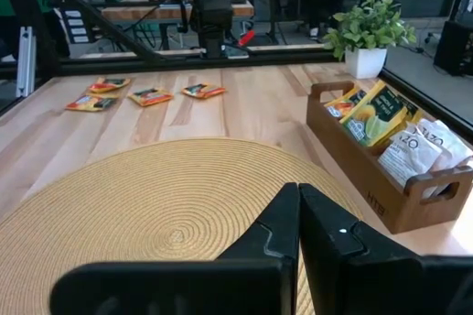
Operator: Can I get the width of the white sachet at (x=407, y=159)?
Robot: ~4.4 centimetres.
